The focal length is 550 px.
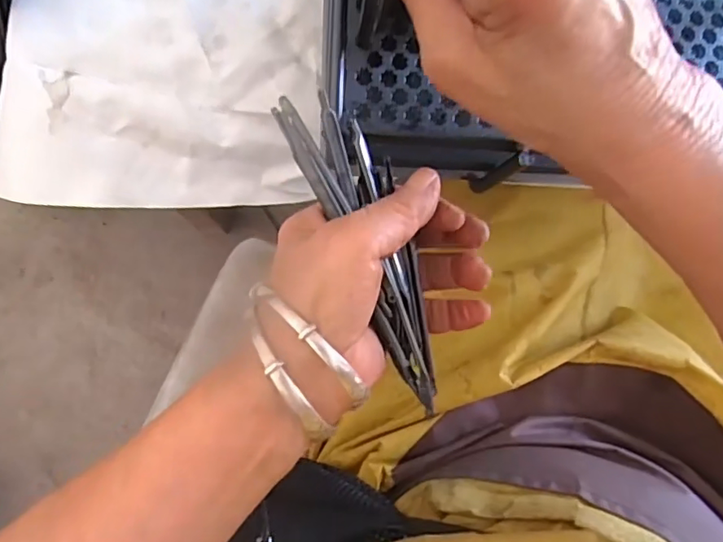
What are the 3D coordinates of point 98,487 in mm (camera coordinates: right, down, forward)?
(-98, 81, 205)

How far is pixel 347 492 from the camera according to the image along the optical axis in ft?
1.08

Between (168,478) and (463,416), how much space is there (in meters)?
0.20

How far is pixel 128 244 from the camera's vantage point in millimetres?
819

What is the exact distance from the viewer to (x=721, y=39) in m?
0.34

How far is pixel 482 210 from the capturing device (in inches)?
15.48

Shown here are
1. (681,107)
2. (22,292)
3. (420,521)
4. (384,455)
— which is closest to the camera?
(681,107)

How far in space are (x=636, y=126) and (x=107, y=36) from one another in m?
0.29

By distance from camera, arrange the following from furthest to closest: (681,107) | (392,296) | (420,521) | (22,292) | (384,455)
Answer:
(22,292), (384,455), (420,521), (392,296), (681,107)

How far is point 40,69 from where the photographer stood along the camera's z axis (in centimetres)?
30.9

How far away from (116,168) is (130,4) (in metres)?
0.09

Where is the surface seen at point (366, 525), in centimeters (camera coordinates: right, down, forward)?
(0.3, 14.4, 31.1)

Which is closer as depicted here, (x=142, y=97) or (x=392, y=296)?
(x=392, y=296)

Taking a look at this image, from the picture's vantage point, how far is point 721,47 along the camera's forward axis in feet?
1.13

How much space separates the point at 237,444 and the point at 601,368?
24.4cm

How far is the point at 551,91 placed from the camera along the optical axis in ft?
0.50

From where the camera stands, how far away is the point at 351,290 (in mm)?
211

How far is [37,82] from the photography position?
311 mm

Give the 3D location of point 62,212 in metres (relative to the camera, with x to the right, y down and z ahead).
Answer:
(-0.437, -0.085, 0.800)

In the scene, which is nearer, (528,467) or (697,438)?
(528,467)

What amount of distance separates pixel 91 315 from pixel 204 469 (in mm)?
690

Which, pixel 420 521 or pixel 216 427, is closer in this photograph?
pixel 216 427

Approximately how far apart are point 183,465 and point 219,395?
0.03m
